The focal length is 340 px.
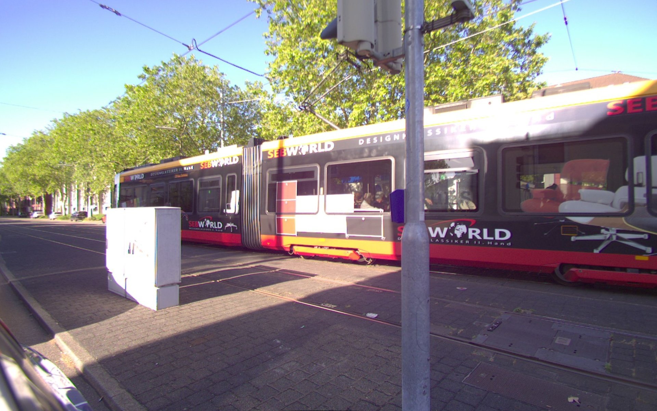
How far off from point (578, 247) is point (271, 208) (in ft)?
23.1

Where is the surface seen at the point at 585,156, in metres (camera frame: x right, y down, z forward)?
(5.75, -1.01, 7.49)

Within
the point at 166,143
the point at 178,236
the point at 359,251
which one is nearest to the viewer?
the point at 178,236

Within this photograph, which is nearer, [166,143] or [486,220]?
[486,220]

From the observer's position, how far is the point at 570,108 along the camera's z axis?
5.69 m

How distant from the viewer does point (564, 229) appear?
18.5ft

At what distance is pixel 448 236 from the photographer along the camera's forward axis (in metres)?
6.79

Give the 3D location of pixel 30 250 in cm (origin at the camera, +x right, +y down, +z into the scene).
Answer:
(-1084, 167, 1262)

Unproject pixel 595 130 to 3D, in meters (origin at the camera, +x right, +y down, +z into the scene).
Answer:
(4.39, -1.16, 5.51)

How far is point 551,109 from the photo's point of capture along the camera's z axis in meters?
5.84

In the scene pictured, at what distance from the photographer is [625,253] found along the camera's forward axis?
5236 millimetres

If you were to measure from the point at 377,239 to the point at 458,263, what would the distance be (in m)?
1.77

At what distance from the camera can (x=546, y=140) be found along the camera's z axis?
592 cm

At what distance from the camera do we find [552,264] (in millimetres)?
5790

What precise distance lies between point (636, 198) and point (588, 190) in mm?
596

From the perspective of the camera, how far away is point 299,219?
29.2 feet

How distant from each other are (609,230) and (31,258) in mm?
14533

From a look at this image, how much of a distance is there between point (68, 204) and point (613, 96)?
97.6 metres

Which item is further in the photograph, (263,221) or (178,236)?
(263,221)

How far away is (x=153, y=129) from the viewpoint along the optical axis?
92.9ft

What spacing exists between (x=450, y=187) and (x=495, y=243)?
6.70ft

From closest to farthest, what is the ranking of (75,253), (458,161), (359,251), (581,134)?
(581,134) → (359,251) → (458,161) → (75,253)

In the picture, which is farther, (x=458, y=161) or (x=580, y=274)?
(x=458, y=161)
